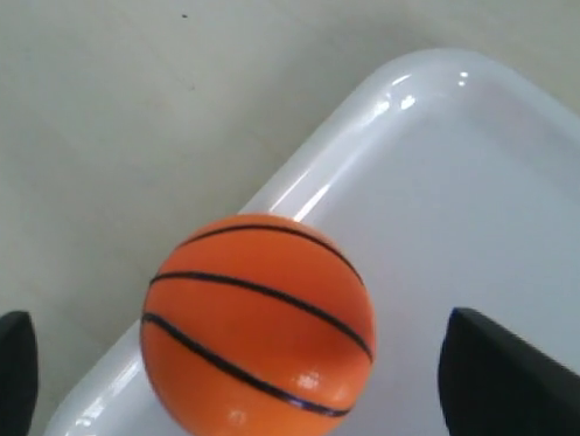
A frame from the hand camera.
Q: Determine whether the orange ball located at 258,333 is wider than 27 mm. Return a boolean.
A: True
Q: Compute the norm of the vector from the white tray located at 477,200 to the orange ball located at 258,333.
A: 103 mm.
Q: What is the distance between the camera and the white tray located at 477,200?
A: 189 mm.
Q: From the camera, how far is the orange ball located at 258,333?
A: 122 mm.
